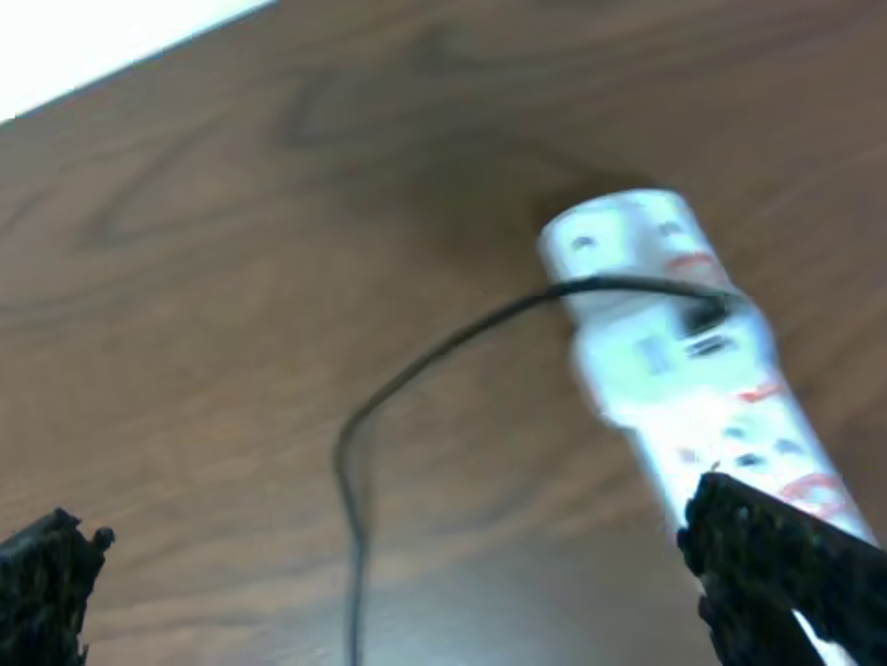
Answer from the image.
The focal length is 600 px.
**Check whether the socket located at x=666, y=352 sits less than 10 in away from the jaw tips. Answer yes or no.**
Yes.

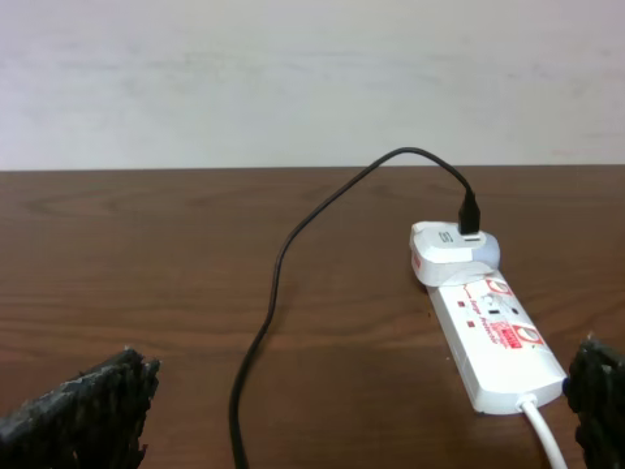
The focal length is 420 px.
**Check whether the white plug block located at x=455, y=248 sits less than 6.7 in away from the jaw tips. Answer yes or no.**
No.

